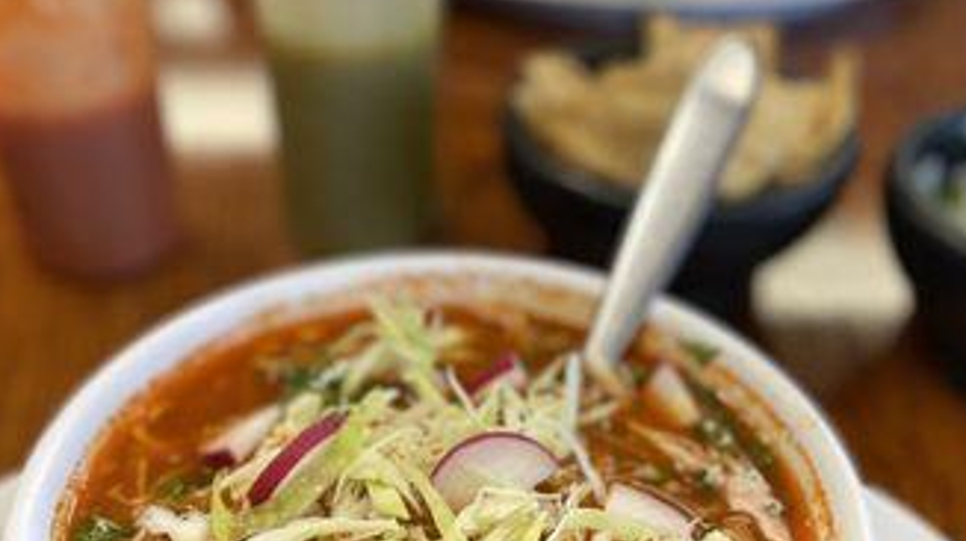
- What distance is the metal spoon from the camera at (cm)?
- 45.4 cm
